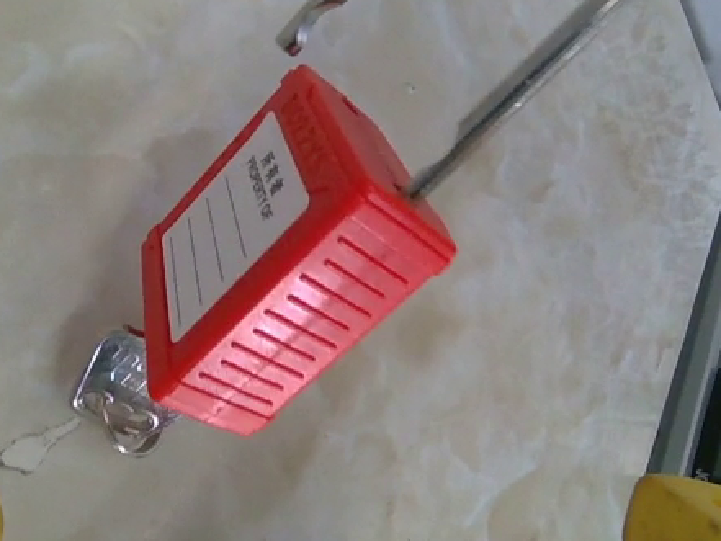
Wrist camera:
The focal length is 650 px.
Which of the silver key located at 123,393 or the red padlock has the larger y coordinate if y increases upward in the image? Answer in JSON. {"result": "the red padlock"}
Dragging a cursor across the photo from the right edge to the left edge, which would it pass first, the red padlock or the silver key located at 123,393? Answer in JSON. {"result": "the red padlock"}
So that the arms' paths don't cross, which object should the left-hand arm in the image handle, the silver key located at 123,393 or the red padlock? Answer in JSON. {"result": "the silver key"}
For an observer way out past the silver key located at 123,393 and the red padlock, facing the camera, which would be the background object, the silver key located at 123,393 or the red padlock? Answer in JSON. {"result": "the red padlock"}
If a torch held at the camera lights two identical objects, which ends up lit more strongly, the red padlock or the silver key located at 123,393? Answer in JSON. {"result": "the red padlock"}
